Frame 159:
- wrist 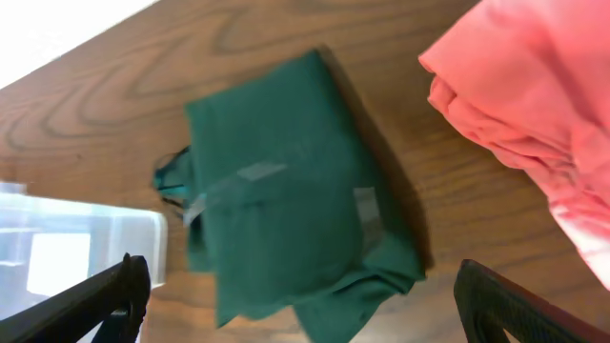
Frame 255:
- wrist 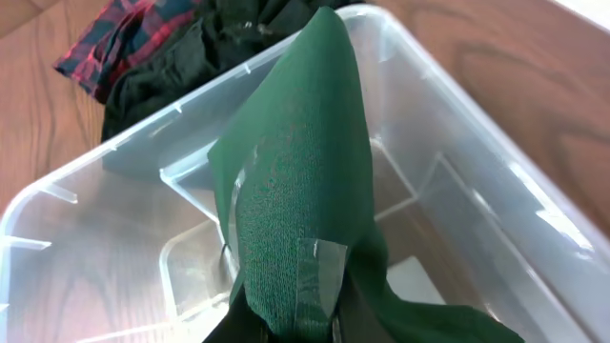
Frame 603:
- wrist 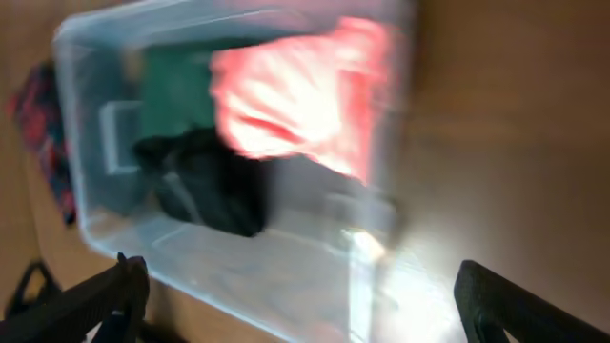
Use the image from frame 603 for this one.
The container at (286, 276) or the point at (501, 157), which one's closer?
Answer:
The point at (501, 157).
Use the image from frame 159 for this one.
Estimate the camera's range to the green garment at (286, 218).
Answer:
17.9 centimetres.
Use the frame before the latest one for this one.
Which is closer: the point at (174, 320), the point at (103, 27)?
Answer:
The point at (174, 320).
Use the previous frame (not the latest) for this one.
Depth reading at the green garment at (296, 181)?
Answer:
8.0 centimetres.
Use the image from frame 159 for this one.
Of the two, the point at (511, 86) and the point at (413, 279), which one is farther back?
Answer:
The point at (413, 279).
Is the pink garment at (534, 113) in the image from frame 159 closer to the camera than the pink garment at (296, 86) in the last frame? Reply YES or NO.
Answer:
YES.
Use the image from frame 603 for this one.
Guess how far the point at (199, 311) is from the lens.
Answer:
52.7 centimetres.
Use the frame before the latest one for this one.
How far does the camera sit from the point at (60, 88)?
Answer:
48.7 centimetres.
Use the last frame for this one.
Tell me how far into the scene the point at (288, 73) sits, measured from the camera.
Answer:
29.1 centimetres.
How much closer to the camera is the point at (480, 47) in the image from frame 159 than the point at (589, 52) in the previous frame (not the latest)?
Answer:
11.8 centimetres.
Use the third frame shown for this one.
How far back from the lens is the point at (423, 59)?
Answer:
28.6 centimetres.
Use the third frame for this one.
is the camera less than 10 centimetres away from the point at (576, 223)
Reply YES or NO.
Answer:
NO.
